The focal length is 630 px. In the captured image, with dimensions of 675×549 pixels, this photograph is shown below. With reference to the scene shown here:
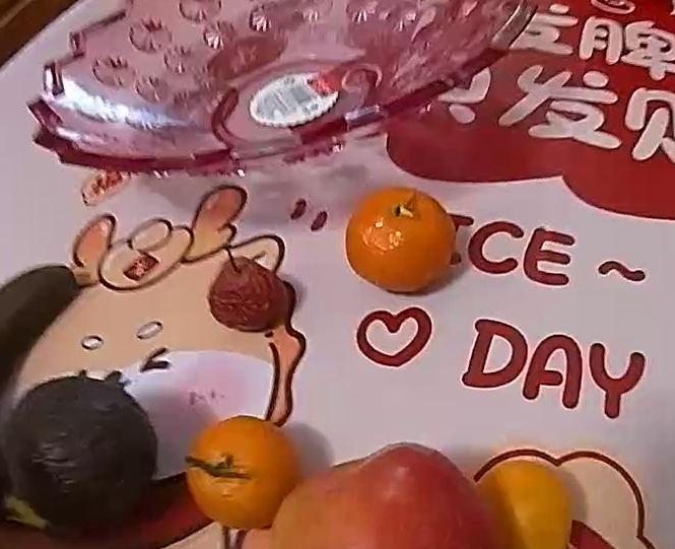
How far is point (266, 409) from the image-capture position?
243mm

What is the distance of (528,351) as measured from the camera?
0.780ft

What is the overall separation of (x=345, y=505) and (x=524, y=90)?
28.0 cm

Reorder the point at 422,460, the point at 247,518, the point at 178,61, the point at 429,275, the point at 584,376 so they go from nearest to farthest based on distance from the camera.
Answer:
1. the point at 422,460
2. the point at 247,518
3. the point at 584,376
4. the point at 429,275
5. the point at 178,61

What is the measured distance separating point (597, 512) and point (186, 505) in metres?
0.154

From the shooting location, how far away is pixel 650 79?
34.6 centimetres

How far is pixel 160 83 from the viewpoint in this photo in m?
0.385

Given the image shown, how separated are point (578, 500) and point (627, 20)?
0.363m

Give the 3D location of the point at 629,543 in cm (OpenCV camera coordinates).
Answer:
(10.0, 9.1, 18.1)

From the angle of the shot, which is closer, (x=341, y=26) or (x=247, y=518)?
(x=247, y=518)

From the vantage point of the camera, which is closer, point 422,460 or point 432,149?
point 422,460

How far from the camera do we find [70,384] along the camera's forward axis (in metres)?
0.218

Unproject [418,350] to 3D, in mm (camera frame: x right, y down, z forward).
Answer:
(33, 31, 247)

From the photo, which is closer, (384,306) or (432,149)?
(384,306)

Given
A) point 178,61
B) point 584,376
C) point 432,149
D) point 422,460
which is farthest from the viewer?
point 178,61

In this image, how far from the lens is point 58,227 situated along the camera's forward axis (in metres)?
0.348

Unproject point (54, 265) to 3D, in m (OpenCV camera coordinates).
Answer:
(-0.148, -0.011, 0.301)

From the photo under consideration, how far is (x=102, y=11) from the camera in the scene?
0.570 m

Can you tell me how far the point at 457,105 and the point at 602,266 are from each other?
13.9cm

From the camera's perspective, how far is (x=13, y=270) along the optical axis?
0.335m

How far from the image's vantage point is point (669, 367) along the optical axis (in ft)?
0.725

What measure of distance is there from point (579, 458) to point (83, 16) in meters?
0.619

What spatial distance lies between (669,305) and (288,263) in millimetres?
172
